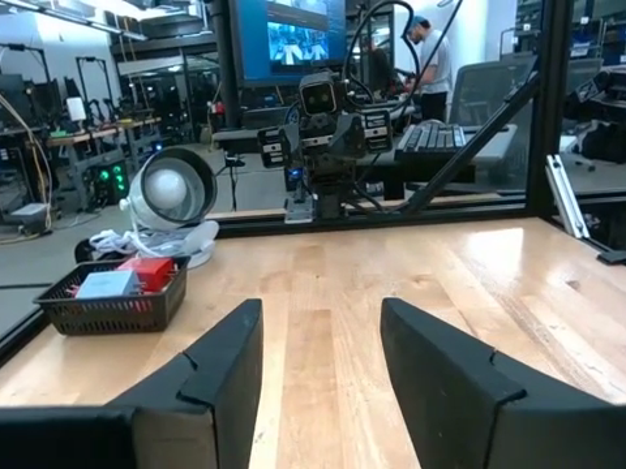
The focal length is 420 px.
Prompt: am i right that the spot at (294, 396) is further from camera than the spot at (175, 103)
Reply YES or NO.
Response: NO

Prompt: Could you estimate how far the spot at (517, 304) is from the camera in cm? Number only.
Response: 47.6

Prompt: Is it the spot at (282, 357) or the spot at (5, 296) that's closer to the camera?
Response: spot at (282, 357)

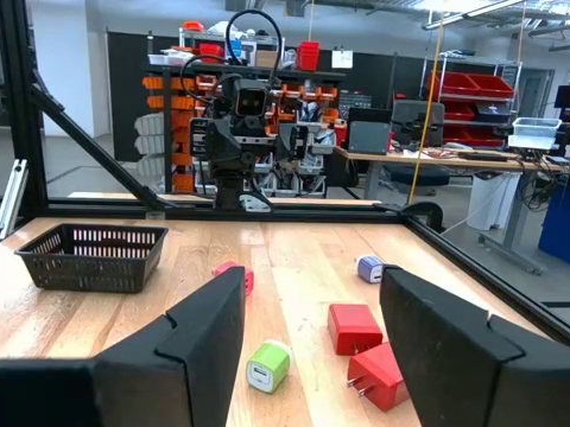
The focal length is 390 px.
Prompt: am i right that the spot at (491, 43) is further from camera than the spot at (486, 185)
Reply YES or NO.
Response: YES

Prompt: Could you estimate how far the spot at (162, 331) is from the camera in cm? Number only.
Response: 6.6

Prompt: Is it the spot at (411, 243) or the spot at (143, 316) that's closer to the camera?
Response: spot at (143, 316)

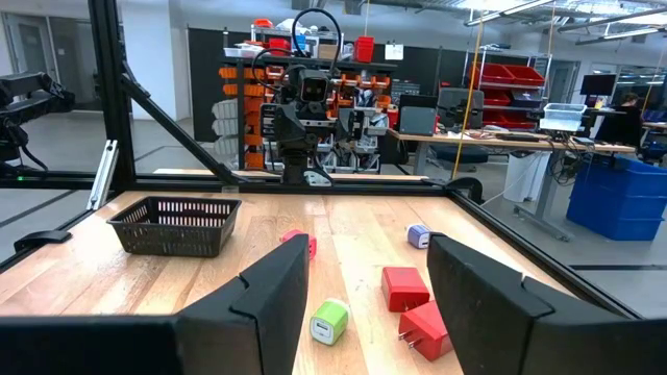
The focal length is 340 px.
Prompt: am i right that the spot at (183, 106) is further from camera than the spot at (636, 252)
Reply YES or NO.
Response: YES

Prompt: Could you estimate how far the spot at (589, 90) is from the camera in cm? Number only.
Response: 402.0

Prompt: Is it the spot at (562, 223) or the spot at (136, 56) that's closer to the camera?
Response: spot at (562, 223)

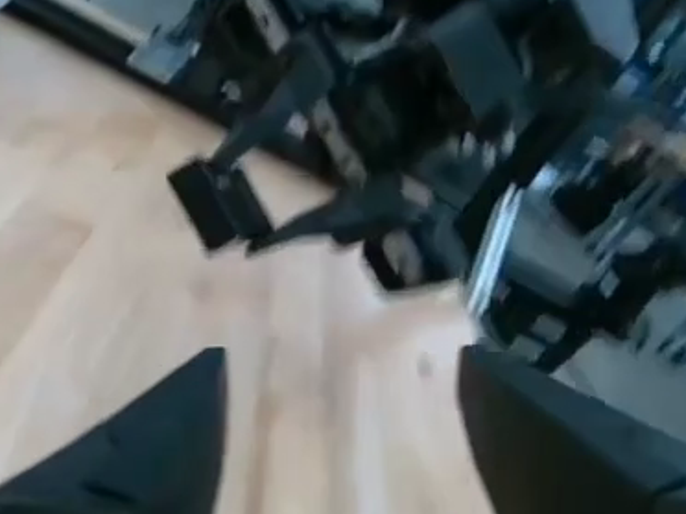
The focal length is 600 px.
Prompt: am i right that the spot at (589, 437) is further from camera than the spot at (286, 334)
Reply YES or NO.
Response: NO

Prompt: Could you estimate how far the spot at (83, 422) is from the camera in cm? Number only.
Response: 28.1

Prompt: Is it the spot at (528, 59) or the spot at (203, 227) that's closer to the camera?
Response: spot at (203, 227)

